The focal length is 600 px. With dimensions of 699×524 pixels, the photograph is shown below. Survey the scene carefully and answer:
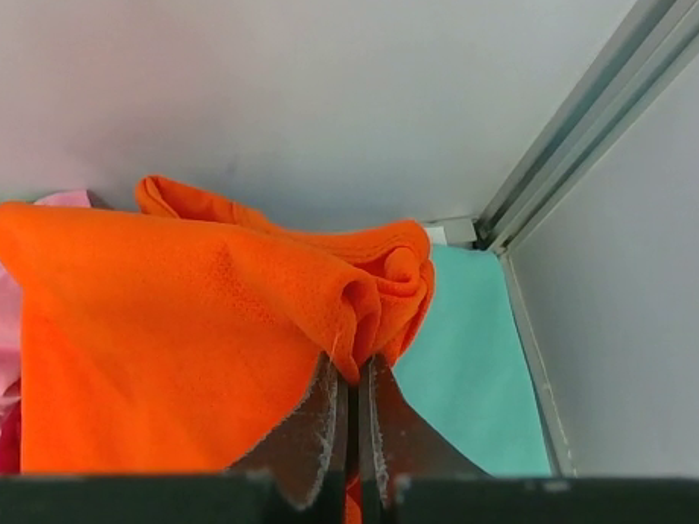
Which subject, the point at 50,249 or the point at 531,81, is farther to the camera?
the point at 531,81

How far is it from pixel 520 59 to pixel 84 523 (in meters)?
0.35

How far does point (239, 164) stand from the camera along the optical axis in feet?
1.22

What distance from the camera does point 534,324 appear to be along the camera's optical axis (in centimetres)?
48.3

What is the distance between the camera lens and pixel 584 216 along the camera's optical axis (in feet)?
1.33

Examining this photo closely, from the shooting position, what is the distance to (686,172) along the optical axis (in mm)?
318

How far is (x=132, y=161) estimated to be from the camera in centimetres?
35.0

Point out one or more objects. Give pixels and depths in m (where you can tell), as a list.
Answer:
- metal frame post [608,85]: 0.348 m
- bright orange t-shirt [169,337]
- teal t-shirt [479,362]: 0.375 m

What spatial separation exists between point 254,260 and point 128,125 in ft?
0.69

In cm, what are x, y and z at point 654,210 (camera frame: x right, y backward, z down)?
(17.9, -34.4, -3.0)

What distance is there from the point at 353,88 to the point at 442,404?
0.626 feet

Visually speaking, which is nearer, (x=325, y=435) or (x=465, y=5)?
(x=325, y=435)

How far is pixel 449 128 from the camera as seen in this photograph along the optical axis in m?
0.38

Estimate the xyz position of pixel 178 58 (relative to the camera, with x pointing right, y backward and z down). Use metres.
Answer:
(-0.081, -0.288, -0.097)

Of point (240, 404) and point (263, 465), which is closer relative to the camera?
point (263, 465)

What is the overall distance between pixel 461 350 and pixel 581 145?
0.503 feet

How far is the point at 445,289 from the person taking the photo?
39.6cm

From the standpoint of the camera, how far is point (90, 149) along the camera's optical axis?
1.095 feet
